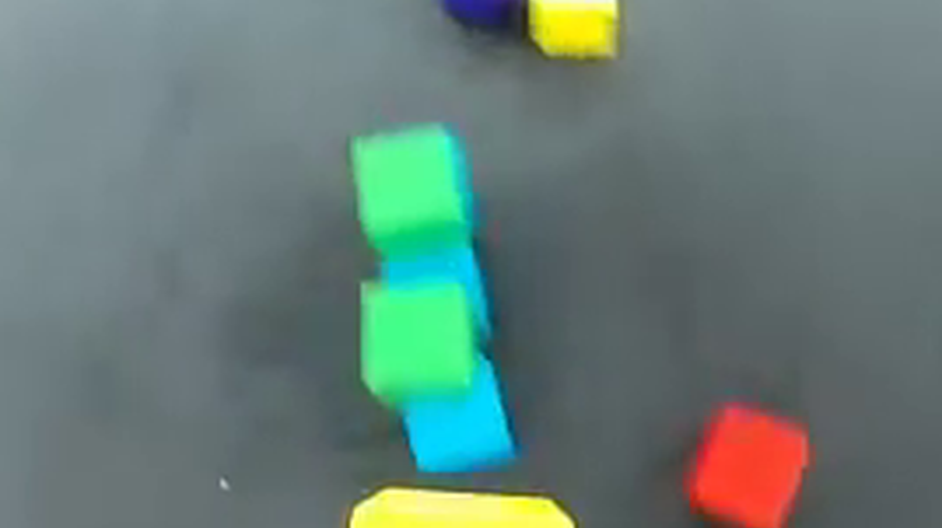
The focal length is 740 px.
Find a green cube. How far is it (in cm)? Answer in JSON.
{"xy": [421, 337], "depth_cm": 21.2}
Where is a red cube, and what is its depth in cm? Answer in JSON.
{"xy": [747, 470], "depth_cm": 21.6}
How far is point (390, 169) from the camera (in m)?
0.229
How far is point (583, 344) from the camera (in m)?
0.266
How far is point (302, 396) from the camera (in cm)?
27.4
